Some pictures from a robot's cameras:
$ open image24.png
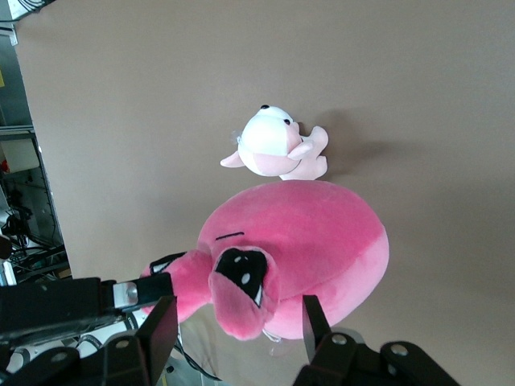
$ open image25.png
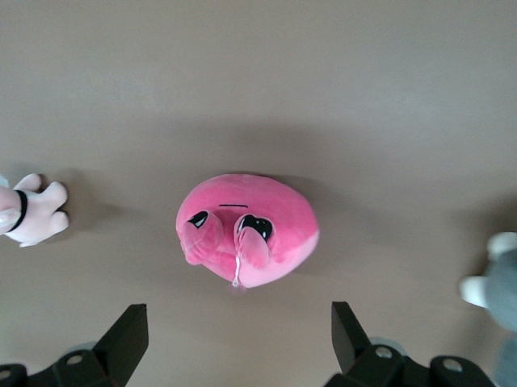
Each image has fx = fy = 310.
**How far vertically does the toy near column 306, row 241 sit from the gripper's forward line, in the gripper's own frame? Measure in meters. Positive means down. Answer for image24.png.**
-0.02

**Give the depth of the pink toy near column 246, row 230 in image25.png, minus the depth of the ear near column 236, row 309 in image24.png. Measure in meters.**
0.12

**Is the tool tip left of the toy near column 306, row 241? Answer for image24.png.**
yes

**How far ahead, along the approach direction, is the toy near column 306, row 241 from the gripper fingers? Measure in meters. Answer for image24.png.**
0.05

